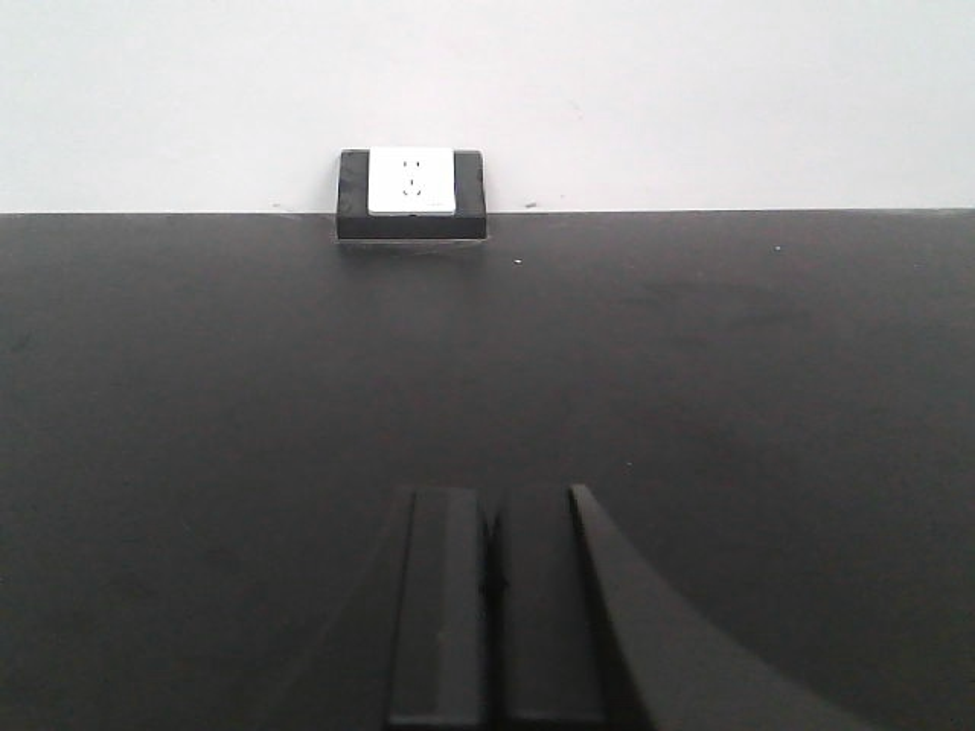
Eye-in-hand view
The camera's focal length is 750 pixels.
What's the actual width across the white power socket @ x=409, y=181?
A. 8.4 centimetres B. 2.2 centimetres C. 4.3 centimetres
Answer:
A. 8.4 centimetres
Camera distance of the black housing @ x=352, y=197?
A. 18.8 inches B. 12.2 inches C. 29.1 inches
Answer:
C. 29.1 inches
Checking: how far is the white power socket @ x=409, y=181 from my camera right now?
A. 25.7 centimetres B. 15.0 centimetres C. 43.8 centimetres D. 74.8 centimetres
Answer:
D. 74.8 centimetres
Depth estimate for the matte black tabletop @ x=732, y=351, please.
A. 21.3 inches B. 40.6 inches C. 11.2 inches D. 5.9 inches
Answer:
A. 21.3 inches
